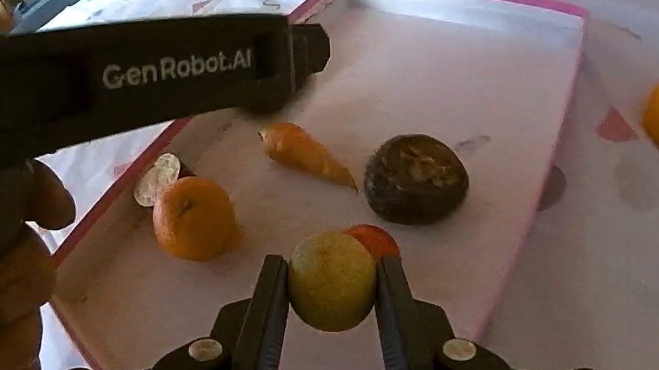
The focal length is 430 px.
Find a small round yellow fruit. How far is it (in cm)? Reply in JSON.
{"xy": [330, 265], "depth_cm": 11.2}
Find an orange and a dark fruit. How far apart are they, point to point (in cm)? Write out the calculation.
Orange: pixel (193, 211), depth ≈ 18.3 cm
Dark fruit: pixel (415, 180), depth ≈ 17.6 cm
Offset across the image ≈ 9.7 cm
Depth offset = 18.3 - 17.6 = 0.7 cm
Distance = sqrt(offset across the image^2 + depth offset^2) = sqrt(9.7^2 + 0.7^2) = 9.7 cm
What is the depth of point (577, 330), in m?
0.14
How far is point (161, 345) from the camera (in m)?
0.17
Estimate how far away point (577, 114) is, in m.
0.21
